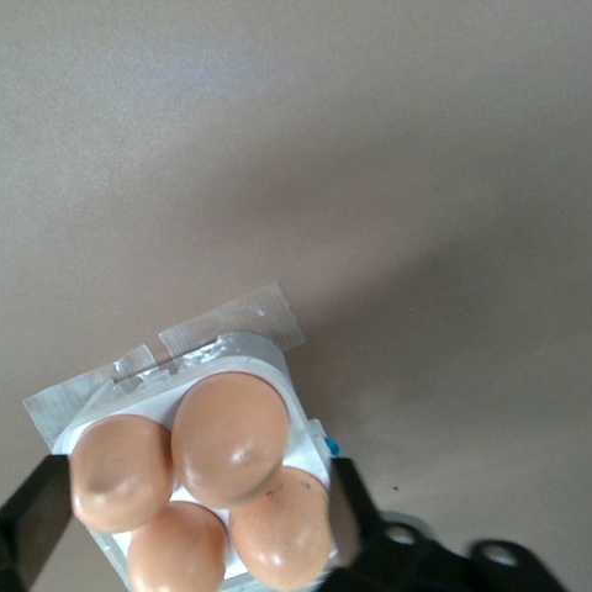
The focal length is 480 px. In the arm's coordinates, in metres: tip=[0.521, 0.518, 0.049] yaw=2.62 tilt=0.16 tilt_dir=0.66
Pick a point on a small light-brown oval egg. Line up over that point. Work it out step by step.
Small light-brown oval egg: pixel (178, 549)
Going straight down, the gripper lands at: (203, 471)
Offset right in the picture: about -0.010 m
Offset up in the picture: about -0.027 m
Picture right, in the arm's axes = (cos(yaw), sin(yaw)) = (cos(2.62), sin(2.62)) = (-0.867, 0.498)
Picture up, in the arm's axes = (-sin(yaw), cos(yaw)) = (-0.498, -0.867)
Move = offset right * picture right + offset up * picture up = -0.010 * (-0.867, 0.498) + (-0.027) * (-0.498, -0.867) = (0.022, 0.018) m
Target = tip + move = (0.521, 0.518) + (0.022, 0.018) = (0.543, 0.536) m
Length of the move = sqrt(0.022^2 + 0.018^2) = 0.028 m
Lined up to begin with (within 0.02 m)? 0.028 >= 0.02, so no
